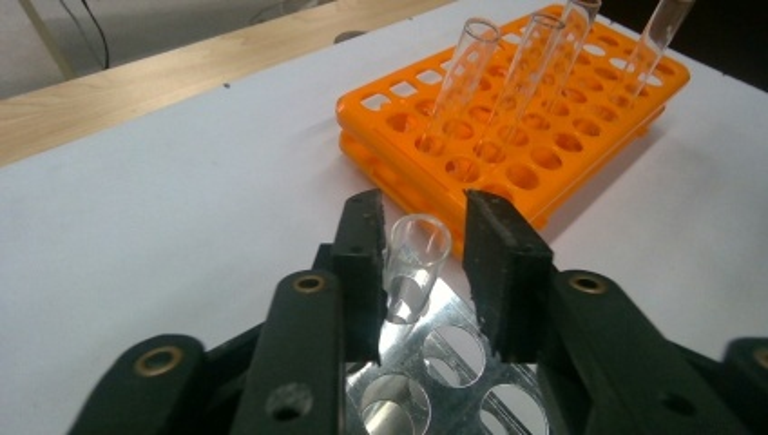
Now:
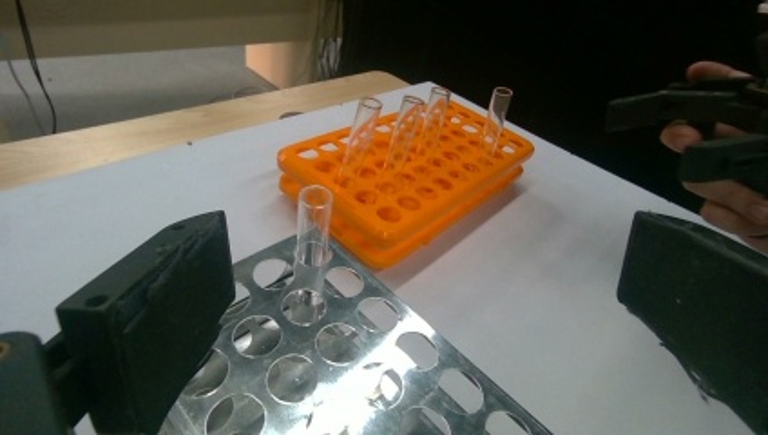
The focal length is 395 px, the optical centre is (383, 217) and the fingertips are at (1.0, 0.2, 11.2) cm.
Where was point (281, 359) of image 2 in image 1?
out of view
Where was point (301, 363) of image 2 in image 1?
out of view
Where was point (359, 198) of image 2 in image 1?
[450, 170]
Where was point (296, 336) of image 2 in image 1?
out of view
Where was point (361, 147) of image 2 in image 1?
[453, 92]
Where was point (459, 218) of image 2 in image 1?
[580, 185]
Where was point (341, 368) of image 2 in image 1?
out of view
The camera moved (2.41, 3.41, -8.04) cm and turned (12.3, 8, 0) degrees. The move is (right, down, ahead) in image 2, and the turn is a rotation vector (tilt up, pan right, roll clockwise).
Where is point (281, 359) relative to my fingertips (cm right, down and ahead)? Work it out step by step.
Same point in image 1: out of view, so can't triangulate
Depth by eye: about 15.1 cm
Right of the camera = (x - centre x) * depth / focal length = (281 - 383) * 15.1 / 395 = -3.9 cm
Down from the camera = (y - centre y) * depth / focal length = (359 - 217) * 15.1 / 395 = 5.4 cm
From the fingertips = (right, down, depth) - fingertips = (-3.9, 5.4, 15.1) - (1.0, 0.2, 11.2) = (-4.9, 5.2, 3.9) cm
Between the fingers? no
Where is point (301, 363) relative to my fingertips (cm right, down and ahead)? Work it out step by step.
Same point in image 1: out of view, so can't triangulate
Depth by eye: about 15.2 cm
Right of the camera = (x - centre x) * depth / focal length = (301 - 383) * 15.2 / 395 = -3.2 cm
Down from the camera = (y - centre y) * depth / focal length = (363 - 217) * 15.2 / 395 = 5.6 cm
From the fingertips = (right, down, depth) - fingertips = (-3.2, 5.6, 15.2) - (1.0, 0.2, 11.2) = (-4.2, 5.4, 4.0) cm
Between the fingers? no
